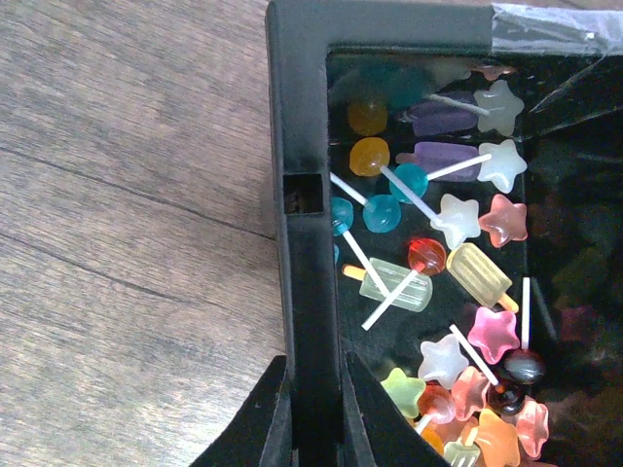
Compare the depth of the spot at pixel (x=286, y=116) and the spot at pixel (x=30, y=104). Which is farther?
The spot at pixel (x=30, y=104).
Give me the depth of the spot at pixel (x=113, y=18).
134 millimetres.
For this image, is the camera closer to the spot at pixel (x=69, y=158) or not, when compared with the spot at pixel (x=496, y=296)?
Yes.
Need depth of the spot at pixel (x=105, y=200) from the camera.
135 millimetres.
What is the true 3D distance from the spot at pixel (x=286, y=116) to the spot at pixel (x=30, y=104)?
113 millimetres.
